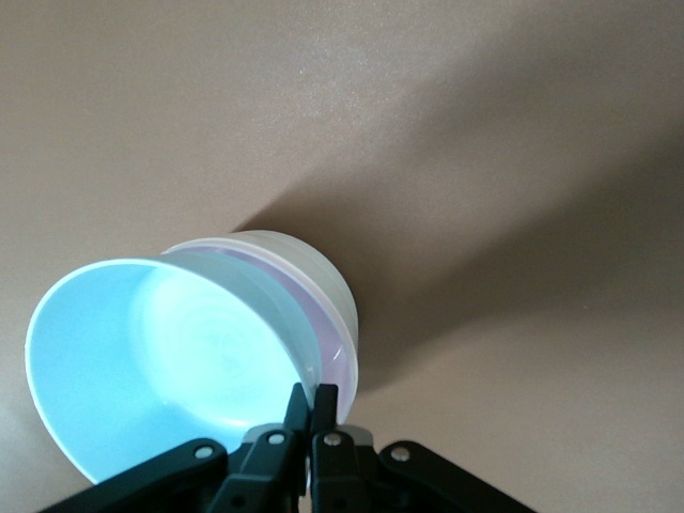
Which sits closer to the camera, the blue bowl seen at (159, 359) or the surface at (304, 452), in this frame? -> The surface at (304, 452) is closer.
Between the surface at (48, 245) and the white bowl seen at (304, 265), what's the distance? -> roughly 0.194 meters
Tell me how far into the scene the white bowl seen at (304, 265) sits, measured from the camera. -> Approximately 0.189 meters.
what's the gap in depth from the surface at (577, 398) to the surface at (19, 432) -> The surface at (19, 432) is farther by 0.143 meters.
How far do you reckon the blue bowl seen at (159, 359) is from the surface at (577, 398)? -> approx 0.211 meters
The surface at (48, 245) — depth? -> 0.269 meters or so.
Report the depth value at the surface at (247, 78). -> About 0.196 meters.
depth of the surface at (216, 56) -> I'd say 0.195 meters.
